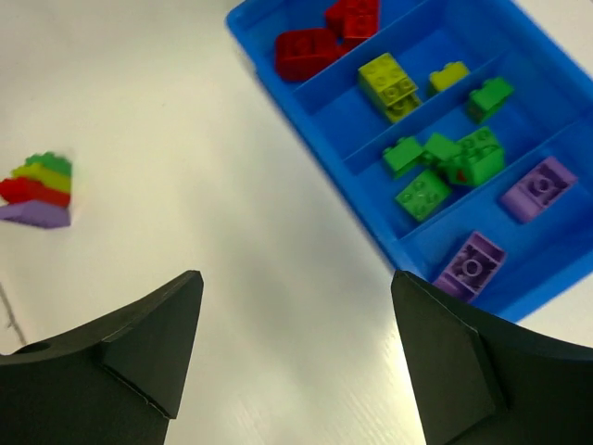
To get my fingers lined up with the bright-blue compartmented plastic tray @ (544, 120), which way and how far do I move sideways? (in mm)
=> It comes to 221 mm right.
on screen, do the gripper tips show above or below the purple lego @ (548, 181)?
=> In the frame, the gripper tips are below the purple lego @ (548, 181).
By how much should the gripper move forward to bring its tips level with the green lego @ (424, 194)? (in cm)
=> Still 15.9 cm.
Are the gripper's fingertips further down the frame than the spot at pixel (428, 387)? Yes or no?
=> No.
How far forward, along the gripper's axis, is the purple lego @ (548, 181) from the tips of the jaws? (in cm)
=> It's 15.4 cm.
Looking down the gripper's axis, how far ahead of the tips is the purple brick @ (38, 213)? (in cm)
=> 17.7 cm in the pointing direction.
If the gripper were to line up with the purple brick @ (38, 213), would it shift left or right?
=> The purple brick @ (38, 213)? left.
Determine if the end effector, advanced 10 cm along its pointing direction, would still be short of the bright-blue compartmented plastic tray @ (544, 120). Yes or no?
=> Yes
